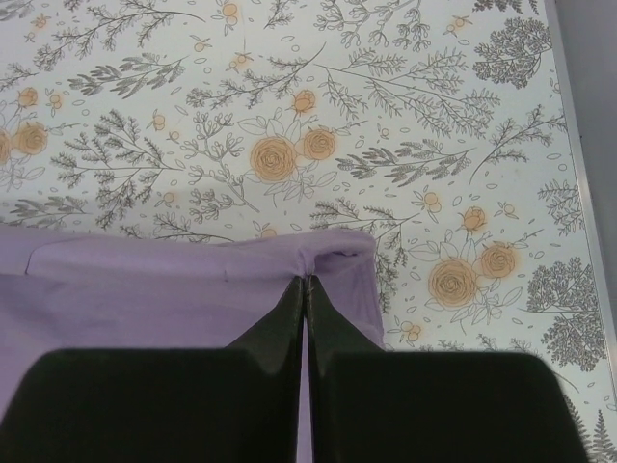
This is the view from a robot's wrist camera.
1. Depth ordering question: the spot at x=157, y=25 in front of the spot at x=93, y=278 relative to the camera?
No
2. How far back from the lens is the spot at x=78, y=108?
33.7 cm
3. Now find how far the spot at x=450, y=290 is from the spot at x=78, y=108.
36.1 cm
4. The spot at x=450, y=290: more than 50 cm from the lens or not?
No
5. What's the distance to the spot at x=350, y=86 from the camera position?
32.1 cm
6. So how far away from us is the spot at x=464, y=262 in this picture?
30.9 cm
